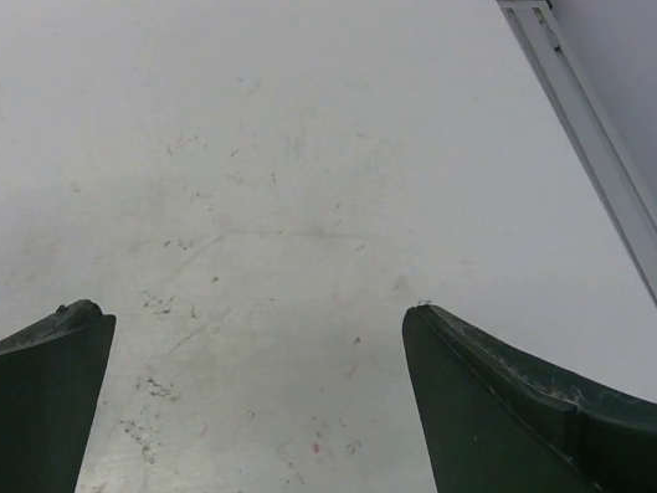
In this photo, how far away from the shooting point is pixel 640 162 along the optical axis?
53.5 centimetres

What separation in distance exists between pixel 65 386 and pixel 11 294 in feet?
0.938

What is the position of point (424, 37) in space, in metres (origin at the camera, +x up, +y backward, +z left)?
(0.203, -0.537, -0.091)

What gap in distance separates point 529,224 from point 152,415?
1.024ft

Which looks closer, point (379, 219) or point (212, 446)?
point (212, 446)

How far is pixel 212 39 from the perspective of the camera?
0.498 metres

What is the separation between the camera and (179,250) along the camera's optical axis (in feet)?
1.254

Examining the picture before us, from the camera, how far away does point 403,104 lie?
0.486m

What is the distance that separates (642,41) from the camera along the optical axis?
0.524 m

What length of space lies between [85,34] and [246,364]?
0.353 metres

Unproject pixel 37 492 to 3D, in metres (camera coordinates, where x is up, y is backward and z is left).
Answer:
(-0.047, -0.096, 0.055)

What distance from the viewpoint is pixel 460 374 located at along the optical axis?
110 millimetres

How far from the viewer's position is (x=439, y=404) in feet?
0.403

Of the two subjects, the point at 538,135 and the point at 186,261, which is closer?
the point at 186,261

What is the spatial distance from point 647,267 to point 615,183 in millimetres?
87

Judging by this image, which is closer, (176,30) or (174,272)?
(174,272)

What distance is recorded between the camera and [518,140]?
18.98 inches

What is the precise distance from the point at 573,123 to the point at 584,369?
0.249 metres

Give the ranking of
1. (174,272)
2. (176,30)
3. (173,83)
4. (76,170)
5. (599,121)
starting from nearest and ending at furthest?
1. (174,272)
2. (76,170)
3. (173,83)
4. (176,30)
5. (599,121)

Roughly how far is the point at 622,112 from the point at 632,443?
1.863 feet

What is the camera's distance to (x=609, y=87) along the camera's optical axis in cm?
56.5

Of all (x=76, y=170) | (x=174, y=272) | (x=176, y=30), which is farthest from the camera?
(x=176, y=30)

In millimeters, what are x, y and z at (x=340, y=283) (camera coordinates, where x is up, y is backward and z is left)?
(-26, -388, -8)
